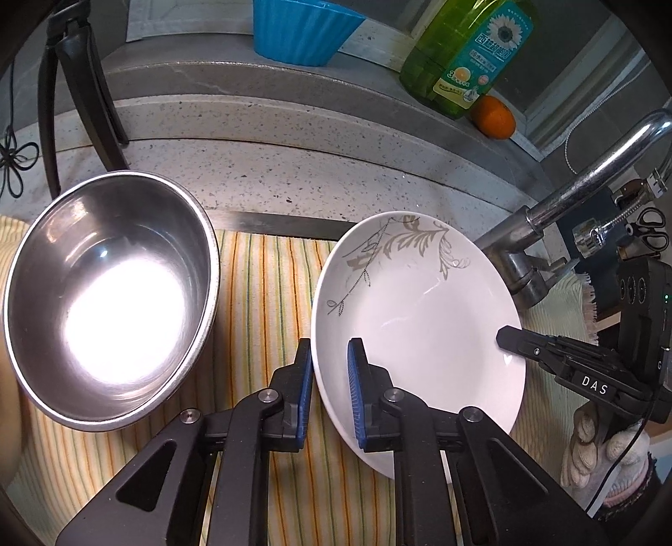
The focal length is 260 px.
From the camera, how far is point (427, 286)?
0.187 meters

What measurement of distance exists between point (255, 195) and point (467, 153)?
27.4 cm

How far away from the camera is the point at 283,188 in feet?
0.727

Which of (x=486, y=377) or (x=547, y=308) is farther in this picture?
(x=547, y=308)

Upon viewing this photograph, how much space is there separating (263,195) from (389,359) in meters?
0.166

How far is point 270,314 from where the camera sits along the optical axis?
141mm

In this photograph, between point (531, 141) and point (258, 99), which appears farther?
point (531, 141)

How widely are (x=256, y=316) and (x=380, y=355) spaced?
0.254ft

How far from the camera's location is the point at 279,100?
7.82 inches

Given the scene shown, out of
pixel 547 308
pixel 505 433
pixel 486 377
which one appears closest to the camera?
pixel 505 433

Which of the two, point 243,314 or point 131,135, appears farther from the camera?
point 131,135

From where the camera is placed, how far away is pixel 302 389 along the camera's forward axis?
0.085 m

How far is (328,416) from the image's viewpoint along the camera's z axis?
0.126 meters

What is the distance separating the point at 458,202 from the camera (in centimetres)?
32.0

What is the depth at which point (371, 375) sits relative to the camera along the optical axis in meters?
0.093

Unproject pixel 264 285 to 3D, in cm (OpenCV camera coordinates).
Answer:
(-3.9, 0.4, 14.7)

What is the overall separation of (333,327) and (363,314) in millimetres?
29

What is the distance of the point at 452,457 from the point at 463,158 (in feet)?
1.117

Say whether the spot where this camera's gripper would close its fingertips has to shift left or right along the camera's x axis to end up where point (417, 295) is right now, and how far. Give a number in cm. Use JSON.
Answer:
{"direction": "right", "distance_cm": 6.3}

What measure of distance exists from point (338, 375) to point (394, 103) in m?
0.257

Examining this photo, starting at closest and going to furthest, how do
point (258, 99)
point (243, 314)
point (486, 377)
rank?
point (243, 314), point (486, 377), point (258, 99)

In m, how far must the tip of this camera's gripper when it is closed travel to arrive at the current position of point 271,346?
0.032

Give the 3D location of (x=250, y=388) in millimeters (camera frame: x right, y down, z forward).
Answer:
(-41, 56, 120)

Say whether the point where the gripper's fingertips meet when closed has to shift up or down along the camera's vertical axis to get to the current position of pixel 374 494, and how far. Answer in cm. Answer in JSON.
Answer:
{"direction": "down", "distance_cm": 9.3}

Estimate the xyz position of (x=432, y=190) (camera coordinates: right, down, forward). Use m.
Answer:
(0.132, -0.115, 0.305)

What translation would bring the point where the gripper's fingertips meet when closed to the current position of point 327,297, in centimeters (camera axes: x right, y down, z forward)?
(-0.2, -2.5, 0.2)

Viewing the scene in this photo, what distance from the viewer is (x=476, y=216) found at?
1.072 ft
